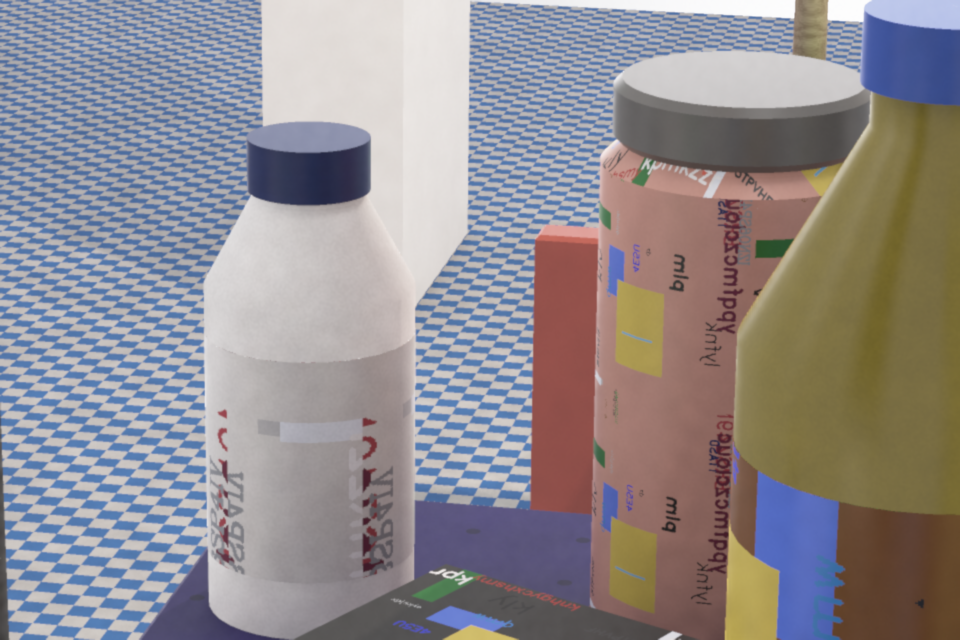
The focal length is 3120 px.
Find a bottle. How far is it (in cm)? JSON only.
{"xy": [308, 390], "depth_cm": 74.3}
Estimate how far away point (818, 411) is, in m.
0.530
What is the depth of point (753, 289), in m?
0.702
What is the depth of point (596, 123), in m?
4.480
